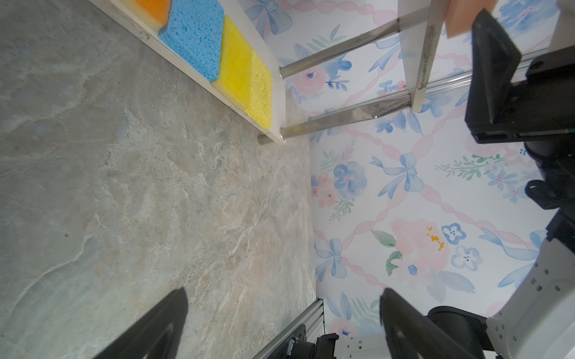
To grasp the pale yellow sponge @ [258, 111], the jaws have to slide left.
Compared with the fingertips, the blue sponge @ [192, 31] sits off to the side by 109 millimetres left.
The approach-axis offset between the TCP and the blue sponge @ [192, 31] is 246 millimetres.
For the jaws to point directly at the pale yellow sponge @ [258, 111], the camera frame direction is up.
Ignoring sideways offset, the pale yellow sponge @ [258, 111] is ahead of the fingertips along the tool axis by 330 millimetres.
